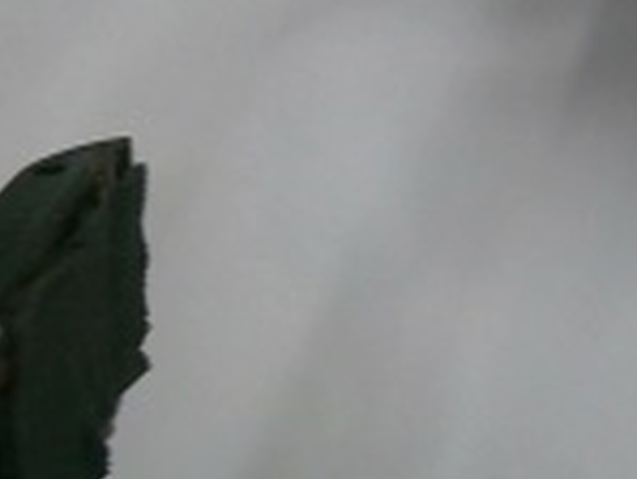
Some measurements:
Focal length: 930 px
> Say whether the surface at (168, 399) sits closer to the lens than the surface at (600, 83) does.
Yep
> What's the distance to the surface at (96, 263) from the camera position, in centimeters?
8.6
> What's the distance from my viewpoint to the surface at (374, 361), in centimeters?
23.2
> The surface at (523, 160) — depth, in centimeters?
26.6
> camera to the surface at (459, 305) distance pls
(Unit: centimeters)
24.2
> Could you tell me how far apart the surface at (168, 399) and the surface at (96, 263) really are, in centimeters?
14.1
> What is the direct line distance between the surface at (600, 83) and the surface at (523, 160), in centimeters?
4.2
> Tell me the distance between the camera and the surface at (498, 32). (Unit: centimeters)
29.0
